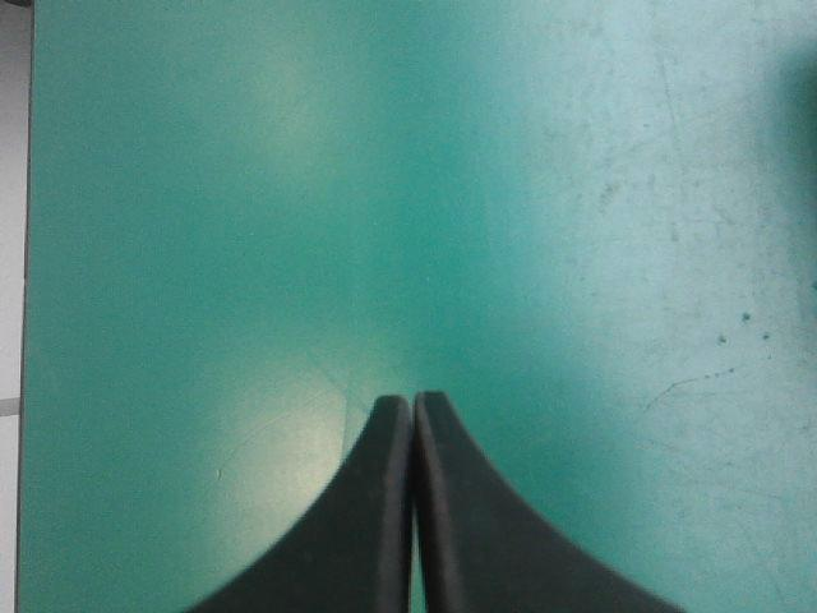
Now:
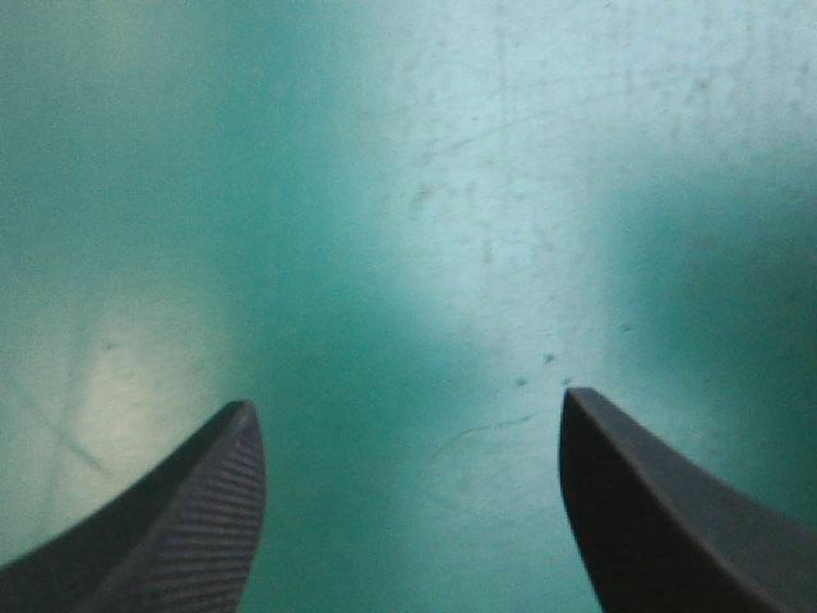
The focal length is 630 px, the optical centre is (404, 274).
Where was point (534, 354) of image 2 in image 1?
[730, 314]
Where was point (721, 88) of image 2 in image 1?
out of view
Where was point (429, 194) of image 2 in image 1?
[615, 191]
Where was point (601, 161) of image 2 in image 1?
[767, 140]
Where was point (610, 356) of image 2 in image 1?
[804, 307]
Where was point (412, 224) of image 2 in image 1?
[604, 216]
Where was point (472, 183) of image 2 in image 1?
[652, 176]
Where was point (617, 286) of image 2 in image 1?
[800, 244]
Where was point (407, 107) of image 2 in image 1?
[588, 127]
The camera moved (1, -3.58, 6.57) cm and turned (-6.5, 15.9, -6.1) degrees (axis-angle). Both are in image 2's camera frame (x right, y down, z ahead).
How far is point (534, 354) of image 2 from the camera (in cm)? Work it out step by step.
Same point in image 1: (730, 314)
Lens distortion: small
With the camera's turn undone = (730, 314) rotated by (6.5, -15.9, 6.1) degrees = (529, 264)
Disparity in y = 264 - 354 = -90 px
Pixels from centre = 264 - 274 = -10 px
Depth = (focal length * move down - pixels from centre * move ahead) / disparity = (630 * (-3.58) - (-10) * 6.57) / (-90) = (-2255.4 - (-65.7)) / (-90) = -2189.7 / (-90) = 24.3 cm
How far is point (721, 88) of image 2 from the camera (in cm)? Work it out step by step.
Same point in image 1: out of view, so can't triangulate
Depth: about 22.5 cm
